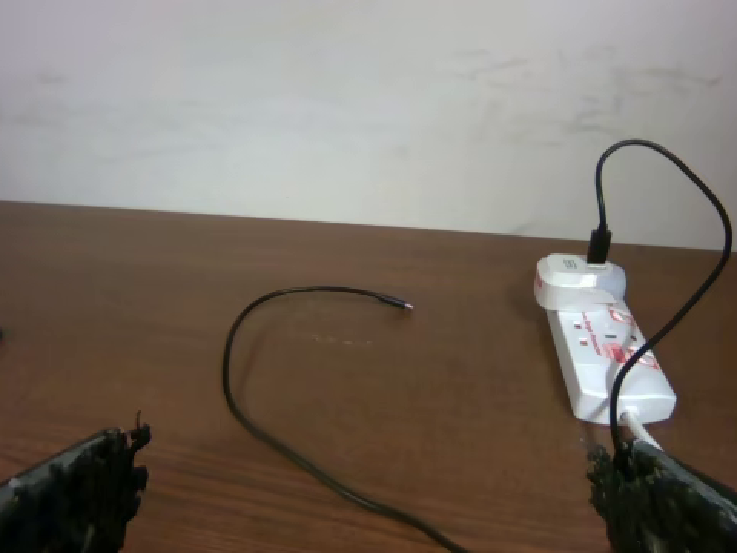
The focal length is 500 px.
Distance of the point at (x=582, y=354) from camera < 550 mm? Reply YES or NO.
YES
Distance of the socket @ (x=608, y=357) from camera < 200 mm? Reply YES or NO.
NO
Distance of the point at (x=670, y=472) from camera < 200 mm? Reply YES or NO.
YES
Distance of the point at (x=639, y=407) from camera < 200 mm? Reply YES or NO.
NO
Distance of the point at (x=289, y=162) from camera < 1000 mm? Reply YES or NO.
YES
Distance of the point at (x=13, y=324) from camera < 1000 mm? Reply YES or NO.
YES
